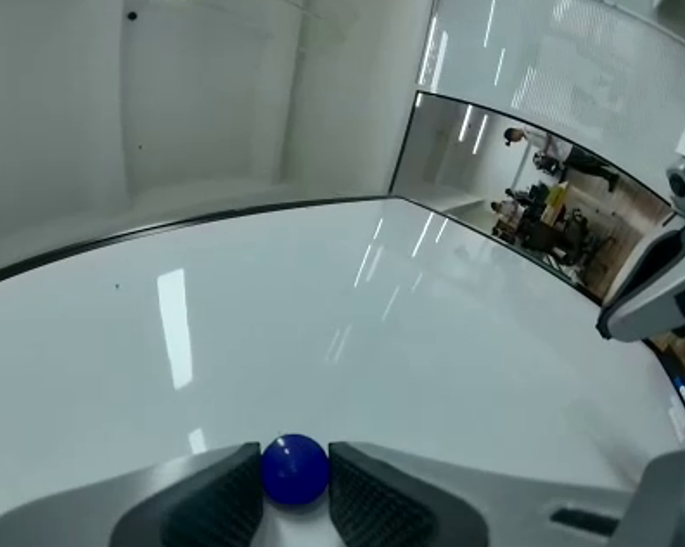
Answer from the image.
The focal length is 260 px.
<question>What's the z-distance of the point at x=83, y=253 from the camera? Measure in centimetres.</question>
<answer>18.3 cm, roughly.</answer>
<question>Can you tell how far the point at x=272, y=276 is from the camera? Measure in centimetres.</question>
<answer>The depth is 23.3 cm.</answer>
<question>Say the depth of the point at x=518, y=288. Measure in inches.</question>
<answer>I'd estimate 16.6 in.</answer>
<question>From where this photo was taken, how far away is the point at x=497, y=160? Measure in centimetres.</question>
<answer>The point at x=497, y=160 sits about 281.8 cm away.</answer>
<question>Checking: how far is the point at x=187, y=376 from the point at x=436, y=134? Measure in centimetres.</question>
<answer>I get 286.8 cm.</answer>
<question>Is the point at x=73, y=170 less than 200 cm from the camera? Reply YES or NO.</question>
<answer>YES.</answer>
